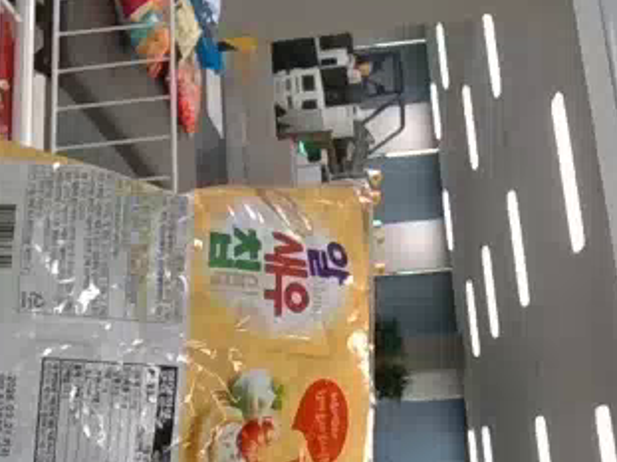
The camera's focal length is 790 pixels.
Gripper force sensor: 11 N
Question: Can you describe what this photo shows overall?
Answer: A shiny snack package with Korean writing fills much of the lower left, and the picture is turned on its side. Behind it are a white wire rack, some colorful packages and a large indoor room with rows of bright ceiling lights.

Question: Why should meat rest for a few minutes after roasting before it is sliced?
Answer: Resting helps the meat keep its juices, so less runs out when it is cut.

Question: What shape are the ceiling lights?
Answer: Long, thin bars

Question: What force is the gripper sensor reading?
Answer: 11 N

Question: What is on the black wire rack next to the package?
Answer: The rack is white, not black.

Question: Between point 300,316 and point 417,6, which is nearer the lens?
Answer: Point 300,316

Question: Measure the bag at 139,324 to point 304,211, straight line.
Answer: 4.5 in

